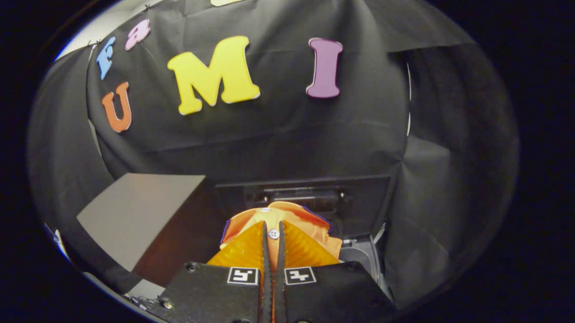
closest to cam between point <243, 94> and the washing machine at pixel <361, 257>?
The washing machine at pixel <361, 257>.
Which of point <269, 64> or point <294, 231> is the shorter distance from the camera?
Point <294, 231>.
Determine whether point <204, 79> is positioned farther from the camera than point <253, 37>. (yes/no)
Yes.
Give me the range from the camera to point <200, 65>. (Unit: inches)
18.2 inches.
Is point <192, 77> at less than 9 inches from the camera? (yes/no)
No.
